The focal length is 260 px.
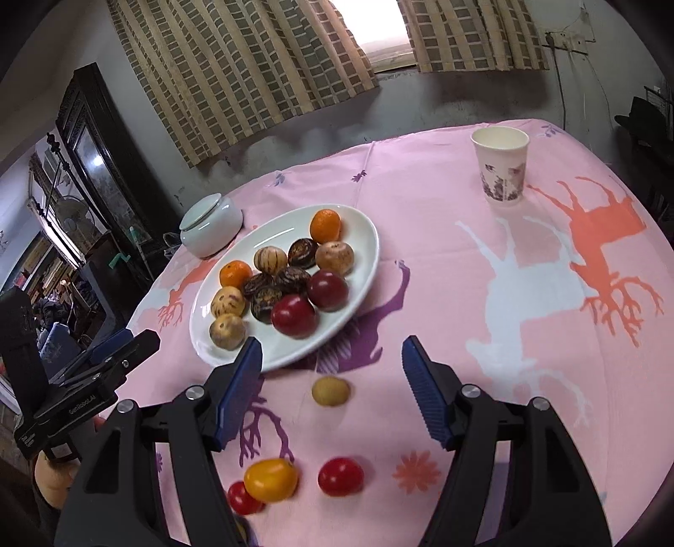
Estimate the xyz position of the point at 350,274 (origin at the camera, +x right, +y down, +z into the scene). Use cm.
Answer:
(1.8, -0.1, 27.8)

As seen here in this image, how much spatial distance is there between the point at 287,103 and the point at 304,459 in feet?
3.232

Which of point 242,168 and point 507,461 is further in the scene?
point 242,168

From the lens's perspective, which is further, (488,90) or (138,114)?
(138,114)

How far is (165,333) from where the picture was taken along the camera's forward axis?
0.354 meters

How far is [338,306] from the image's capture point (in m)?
0.254

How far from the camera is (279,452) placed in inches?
7.00

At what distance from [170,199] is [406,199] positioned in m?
1.507

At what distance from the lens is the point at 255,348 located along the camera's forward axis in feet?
0.363

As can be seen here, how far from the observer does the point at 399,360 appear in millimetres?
199

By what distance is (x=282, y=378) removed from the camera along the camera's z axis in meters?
0.228

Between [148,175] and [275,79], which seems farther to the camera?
[148,175]

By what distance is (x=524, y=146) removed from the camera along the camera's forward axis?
18.8 cm

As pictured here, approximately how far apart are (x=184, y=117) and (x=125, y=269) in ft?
3.771

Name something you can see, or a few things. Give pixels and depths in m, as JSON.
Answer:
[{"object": "cup", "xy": [501, 166], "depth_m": 0.216}]

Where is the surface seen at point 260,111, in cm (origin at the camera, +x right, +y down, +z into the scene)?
(-26.4, -58.9, 77.4)

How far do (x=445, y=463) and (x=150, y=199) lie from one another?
1.620 meters

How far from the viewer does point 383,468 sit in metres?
0.143
